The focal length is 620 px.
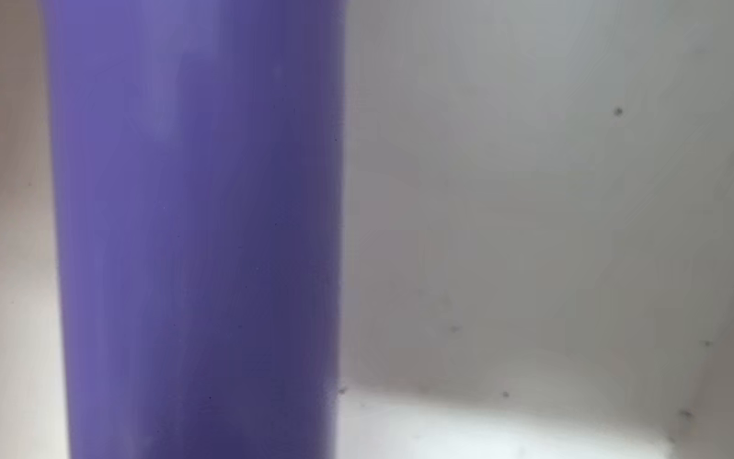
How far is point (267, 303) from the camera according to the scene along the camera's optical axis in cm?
6.1

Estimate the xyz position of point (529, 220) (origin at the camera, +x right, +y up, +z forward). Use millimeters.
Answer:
(27, 2, 123)

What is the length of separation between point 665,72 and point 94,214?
3.92 inches

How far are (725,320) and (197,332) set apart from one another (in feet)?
0.326

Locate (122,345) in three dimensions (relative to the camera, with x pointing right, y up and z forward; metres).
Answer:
(-0.025, -0.011, 0.058)

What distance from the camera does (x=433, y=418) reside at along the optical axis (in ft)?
0.418

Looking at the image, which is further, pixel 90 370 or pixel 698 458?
pixel 698 458

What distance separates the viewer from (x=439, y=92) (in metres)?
0.121

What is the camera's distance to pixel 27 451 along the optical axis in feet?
0.439

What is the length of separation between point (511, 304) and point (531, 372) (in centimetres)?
1.3

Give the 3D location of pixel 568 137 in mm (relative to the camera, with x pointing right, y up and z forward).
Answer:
(33, 15, 121)

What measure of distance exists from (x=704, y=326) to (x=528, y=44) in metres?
0.054

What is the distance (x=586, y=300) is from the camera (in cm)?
12.3

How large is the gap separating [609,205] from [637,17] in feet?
0.097

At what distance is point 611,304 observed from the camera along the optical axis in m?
0.123

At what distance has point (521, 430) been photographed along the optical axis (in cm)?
12.7

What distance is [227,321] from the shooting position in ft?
0.194

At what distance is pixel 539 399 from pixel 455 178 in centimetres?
4.1

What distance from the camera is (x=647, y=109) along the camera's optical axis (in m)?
0.120
